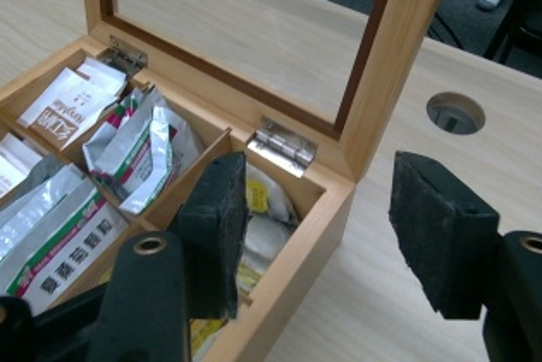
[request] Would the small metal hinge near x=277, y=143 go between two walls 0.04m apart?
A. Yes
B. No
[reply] A
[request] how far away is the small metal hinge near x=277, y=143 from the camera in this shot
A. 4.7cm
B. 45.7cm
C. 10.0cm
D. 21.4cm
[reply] D
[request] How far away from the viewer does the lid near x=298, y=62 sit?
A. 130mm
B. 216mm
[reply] B
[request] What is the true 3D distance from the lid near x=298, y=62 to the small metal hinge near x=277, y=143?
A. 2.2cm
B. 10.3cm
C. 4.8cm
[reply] C
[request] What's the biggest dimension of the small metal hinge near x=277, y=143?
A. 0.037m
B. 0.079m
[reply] A
